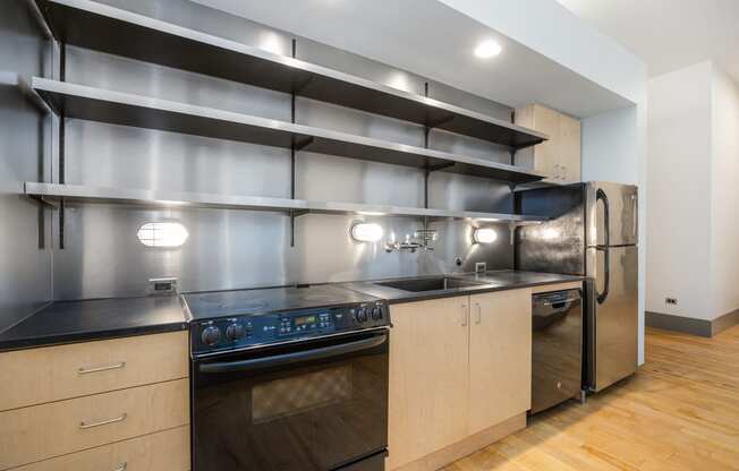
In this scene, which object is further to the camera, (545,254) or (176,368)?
(545,254)

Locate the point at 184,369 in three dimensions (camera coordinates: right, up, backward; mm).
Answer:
(-641, -465, -1220)

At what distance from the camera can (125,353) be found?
3.72 ft

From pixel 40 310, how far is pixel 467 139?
2.81 meters

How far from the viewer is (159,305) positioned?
4.96 feet

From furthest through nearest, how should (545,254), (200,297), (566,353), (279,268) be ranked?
(545,254) → (566,353) → (279,268) → (200,297)

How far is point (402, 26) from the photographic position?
6.57ft

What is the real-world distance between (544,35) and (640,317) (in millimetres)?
2600

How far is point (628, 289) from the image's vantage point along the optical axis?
287cm

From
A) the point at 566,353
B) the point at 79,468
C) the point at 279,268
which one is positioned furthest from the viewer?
the point at 566,353

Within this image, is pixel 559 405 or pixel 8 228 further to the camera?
pixel 559 405

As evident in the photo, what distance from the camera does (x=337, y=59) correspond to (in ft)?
7.46

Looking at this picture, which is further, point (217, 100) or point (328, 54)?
point (328, 54)

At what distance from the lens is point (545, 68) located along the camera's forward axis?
243 cm

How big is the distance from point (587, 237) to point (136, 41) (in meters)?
3.00

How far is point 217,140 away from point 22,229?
90cm

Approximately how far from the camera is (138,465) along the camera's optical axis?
1.15 meters

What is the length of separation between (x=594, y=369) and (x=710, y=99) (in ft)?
12.1

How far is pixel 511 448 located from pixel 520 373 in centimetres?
43

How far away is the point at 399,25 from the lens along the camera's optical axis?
6.54 ft

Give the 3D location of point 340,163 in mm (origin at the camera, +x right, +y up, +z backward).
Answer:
(-188, 468, -2295)

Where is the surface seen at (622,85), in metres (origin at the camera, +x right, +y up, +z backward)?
(2.10, 1.25, -2.92)

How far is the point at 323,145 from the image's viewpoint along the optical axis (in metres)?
2.02
